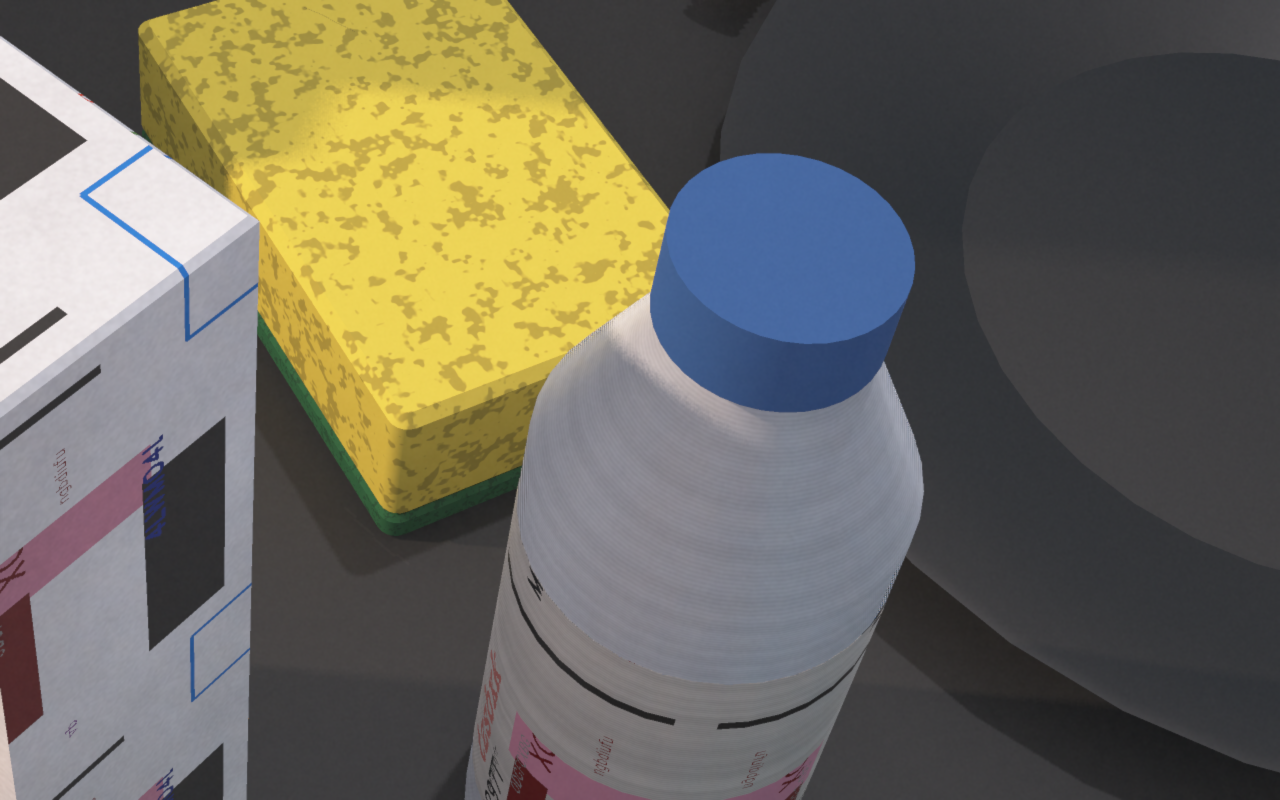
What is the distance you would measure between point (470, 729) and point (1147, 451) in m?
0.144

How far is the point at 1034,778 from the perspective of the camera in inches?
15.37

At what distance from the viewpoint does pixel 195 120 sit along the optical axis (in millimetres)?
411

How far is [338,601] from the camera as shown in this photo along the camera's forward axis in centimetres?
39.1

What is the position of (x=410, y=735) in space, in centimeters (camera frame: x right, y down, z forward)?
(-3.8, 5.6, 37.8)

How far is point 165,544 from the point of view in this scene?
240mm

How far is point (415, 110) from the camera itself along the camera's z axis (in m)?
0.419

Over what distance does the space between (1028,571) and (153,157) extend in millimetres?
222

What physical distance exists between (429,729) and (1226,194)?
214 mm

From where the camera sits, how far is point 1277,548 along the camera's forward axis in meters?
0.424

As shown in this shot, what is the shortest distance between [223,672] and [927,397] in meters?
0.186

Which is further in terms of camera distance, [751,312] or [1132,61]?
[1132,61]

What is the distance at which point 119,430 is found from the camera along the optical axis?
0.713 ft

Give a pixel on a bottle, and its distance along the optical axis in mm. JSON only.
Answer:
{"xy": [709, 506], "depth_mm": 277}

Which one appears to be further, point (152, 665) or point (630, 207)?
point (630, 207)

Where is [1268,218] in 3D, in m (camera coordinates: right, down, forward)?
(0.133, -0.038, 0.478)

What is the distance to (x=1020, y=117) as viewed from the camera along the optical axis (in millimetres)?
486

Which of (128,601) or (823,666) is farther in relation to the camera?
(823,666)
